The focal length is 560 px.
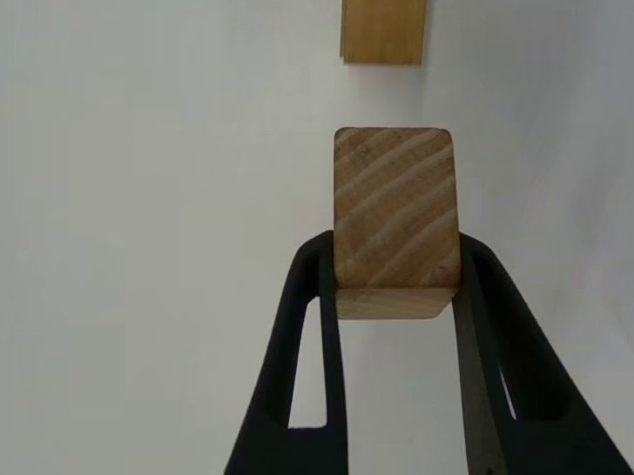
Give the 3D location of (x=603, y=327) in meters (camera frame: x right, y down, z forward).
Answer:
(0.158, 0.049, 0.295)

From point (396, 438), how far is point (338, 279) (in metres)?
0.266

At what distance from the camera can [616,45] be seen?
241 millimetres

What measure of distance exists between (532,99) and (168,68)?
6.69 inches

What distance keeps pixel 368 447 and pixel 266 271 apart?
5.42 inches

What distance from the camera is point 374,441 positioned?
35.0cm

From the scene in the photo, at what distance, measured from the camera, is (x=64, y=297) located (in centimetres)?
33.6

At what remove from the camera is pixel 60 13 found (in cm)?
27.1

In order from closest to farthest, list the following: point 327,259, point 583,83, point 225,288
point 327,259, point 583,83, point 225,288

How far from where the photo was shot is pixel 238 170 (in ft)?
0.951

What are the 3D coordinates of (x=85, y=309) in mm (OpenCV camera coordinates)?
(-135, 43, 338)

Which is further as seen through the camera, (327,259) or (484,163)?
(484,163)

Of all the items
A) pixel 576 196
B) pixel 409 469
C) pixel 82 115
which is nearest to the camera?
pixel 576 196

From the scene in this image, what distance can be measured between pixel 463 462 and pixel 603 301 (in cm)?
13.9

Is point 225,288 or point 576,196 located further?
point 225,288

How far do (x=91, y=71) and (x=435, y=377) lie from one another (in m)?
0.243

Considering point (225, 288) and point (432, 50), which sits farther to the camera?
point (225, 288)

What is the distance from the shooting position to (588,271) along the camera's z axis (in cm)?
28.4

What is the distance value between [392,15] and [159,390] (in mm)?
263

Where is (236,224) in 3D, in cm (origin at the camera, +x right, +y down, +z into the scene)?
(-4.2, -0.7, 30.2)

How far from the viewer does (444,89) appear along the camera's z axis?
26.0 centimetres

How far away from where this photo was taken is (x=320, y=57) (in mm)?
262

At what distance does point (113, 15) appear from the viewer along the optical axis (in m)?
0.268
